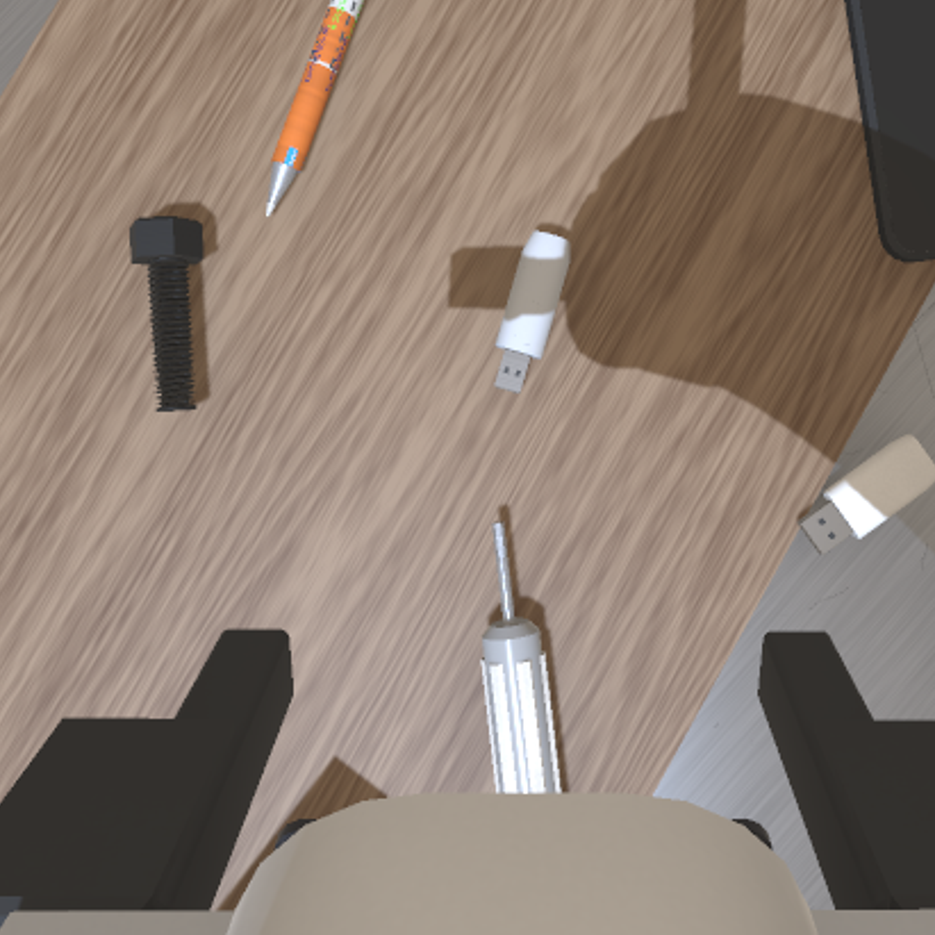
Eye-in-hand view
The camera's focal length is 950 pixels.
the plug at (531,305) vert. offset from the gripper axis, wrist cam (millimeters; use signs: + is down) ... -11
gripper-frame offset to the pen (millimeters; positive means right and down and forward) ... -57, -93, 197
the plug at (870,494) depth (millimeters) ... 289
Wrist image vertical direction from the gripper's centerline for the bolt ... up
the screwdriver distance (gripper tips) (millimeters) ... 153
